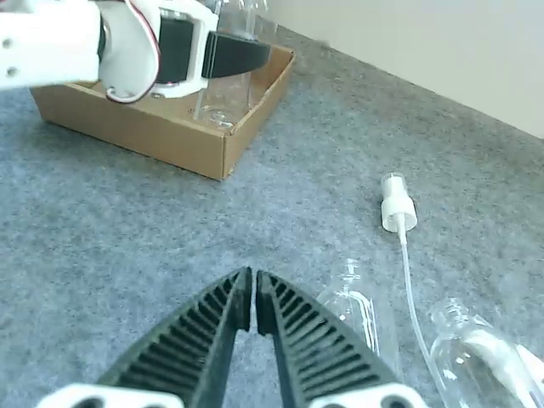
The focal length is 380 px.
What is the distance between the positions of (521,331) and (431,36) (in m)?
0.30

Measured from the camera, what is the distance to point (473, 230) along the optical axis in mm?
282

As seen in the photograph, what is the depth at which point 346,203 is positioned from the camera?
0.28 m

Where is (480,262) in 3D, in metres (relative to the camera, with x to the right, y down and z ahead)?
(0.135, 0.039, 0.262)

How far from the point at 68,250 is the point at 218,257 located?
8.5 centimetres

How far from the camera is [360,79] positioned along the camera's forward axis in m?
0.42

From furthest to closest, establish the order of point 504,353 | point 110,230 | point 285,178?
point 285,178, point 110,230, point 504,353

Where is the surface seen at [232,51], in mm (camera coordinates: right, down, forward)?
(-28, -88, 220)

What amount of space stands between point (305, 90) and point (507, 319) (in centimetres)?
26.2

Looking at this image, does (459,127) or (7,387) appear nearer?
(7,387)

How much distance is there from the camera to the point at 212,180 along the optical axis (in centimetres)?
27.6

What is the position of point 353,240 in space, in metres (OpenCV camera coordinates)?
(0.048, 0.024, 0.258)

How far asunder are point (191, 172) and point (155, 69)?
0.11m

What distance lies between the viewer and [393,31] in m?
0.41

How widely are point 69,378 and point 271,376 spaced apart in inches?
3.68

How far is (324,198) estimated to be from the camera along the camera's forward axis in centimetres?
28.2

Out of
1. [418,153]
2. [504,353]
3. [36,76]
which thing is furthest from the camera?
[418,153]

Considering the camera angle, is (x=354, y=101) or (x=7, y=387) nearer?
(x=7, y=387)

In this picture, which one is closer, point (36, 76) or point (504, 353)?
point (36, 76)

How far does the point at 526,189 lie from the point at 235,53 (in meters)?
0.27

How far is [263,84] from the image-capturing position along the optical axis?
0.36 metres

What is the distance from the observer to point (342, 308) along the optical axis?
0.724 feet

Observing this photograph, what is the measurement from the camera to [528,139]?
1.254 ft
